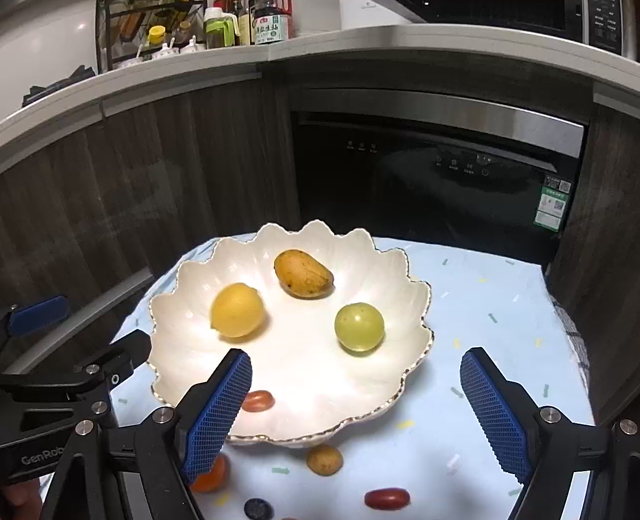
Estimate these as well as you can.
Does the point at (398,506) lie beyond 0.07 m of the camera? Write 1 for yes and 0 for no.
1

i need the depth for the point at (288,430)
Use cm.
22.1 cm

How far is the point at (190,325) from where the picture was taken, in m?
0.317 m

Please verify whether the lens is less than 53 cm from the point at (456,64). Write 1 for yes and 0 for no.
1

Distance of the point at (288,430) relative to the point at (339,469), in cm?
5.2 cm

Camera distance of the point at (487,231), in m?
0.465 m

